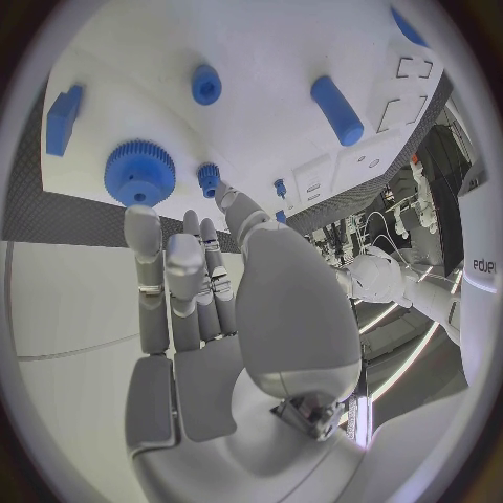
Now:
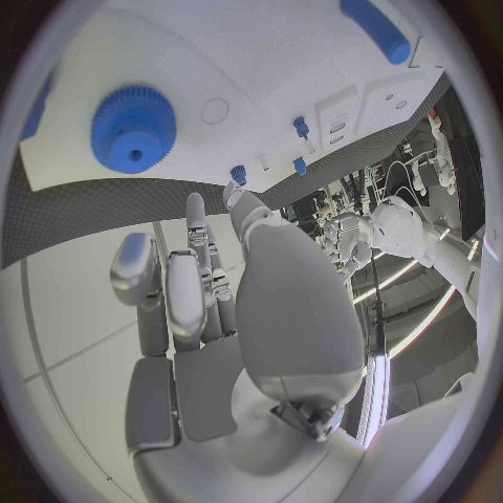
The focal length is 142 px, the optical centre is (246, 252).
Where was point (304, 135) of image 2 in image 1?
[282, 195]
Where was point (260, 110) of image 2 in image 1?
[245, 174]
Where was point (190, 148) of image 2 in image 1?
[184, 197]
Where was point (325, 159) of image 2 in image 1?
[305, 212]
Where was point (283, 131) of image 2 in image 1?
[265, 190]
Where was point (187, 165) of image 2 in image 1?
[180, 209]
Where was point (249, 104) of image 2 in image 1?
[236, 169]
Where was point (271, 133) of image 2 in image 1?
[254, 191]
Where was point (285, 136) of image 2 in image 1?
[267, 194]
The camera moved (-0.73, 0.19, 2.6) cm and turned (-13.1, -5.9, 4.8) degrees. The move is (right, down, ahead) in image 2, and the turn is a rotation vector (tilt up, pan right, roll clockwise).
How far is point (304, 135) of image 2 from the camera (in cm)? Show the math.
Same point in image 1: (282, 195)
Lens distortion: too large to triangulate
Estimated depth ≈ 13.9 cm
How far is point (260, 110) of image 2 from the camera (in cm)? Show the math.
Same point in image 1: (245, 174)
Lens distortion: too large to triangulate
Estimated depth ≈ 11.1 cm
